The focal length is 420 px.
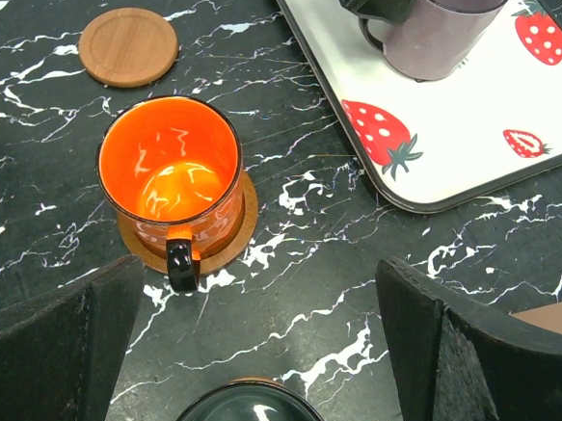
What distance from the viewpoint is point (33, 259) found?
0.32 metres

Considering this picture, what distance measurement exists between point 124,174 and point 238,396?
170 mm

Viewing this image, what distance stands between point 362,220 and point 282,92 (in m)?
0.14

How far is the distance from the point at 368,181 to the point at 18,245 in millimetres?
286

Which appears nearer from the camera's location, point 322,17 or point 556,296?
point 556,296

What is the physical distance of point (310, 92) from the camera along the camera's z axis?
1.286 feet

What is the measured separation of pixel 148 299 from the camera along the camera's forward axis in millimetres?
311

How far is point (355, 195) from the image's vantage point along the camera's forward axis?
0.36 meters

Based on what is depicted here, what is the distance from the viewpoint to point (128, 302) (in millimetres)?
134

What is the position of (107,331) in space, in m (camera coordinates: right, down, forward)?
(-0.049, 0.034, 0.116)

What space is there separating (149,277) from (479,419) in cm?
27.8

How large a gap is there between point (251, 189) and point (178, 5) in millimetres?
218

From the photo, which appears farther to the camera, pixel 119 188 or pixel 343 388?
pixel 343 388

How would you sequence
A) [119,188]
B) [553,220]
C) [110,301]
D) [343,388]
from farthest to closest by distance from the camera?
[553,220]
[343,388]
[119,188]
[110,301]

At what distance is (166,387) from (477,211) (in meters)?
0.29

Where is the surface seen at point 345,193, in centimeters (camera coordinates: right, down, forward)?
(5.5, -1.5, 35.6)

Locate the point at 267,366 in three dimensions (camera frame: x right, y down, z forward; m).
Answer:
(-0.010, 0.113, 0.300)

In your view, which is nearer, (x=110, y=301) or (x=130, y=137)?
(x=110, y=301)

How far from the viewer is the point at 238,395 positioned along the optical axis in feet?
0.94

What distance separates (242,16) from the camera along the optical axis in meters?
0.42

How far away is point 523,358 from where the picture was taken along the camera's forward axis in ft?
0.20

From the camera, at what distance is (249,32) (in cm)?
41.3

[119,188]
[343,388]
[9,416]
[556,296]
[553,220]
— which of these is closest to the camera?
[9,416]
